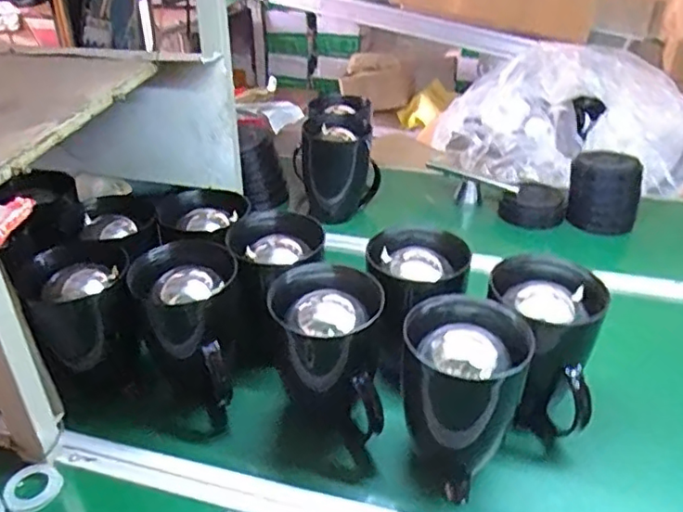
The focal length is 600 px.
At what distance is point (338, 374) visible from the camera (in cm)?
72.0

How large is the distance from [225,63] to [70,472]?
673 mm

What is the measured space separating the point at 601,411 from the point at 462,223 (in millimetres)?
558

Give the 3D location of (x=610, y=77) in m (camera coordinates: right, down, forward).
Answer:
(0.767, -0.511, 1.749)

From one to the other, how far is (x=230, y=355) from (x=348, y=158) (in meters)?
0.48

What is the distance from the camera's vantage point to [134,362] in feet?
2.46

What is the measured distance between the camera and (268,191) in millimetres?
1244

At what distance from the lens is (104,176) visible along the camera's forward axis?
1202mm

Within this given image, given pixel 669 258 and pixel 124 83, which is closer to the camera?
pixel 124 83

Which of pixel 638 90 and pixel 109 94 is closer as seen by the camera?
pixel 109 94

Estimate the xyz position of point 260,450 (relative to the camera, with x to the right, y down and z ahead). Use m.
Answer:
(-0.103, 0.247, 0.758)

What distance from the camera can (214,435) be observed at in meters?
0.76

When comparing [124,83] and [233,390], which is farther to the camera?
[124,83]

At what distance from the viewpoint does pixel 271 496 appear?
0.67 m

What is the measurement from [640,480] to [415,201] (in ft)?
2.40

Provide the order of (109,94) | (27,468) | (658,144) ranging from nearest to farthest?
(27,468)
(109,94)
(658,144)

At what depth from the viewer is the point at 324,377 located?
2.349ft

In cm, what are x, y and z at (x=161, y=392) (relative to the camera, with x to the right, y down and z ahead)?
(-23.1, 17.5, 76.0)

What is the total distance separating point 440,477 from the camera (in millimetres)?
672

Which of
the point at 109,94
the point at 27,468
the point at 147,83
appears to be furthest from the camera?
the point at 147,83

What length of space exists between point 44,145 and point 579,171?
92.1 centimetres

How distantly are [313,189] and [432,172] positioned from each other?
32.1 cm

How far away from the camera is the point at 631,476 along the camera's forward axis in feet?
2.39
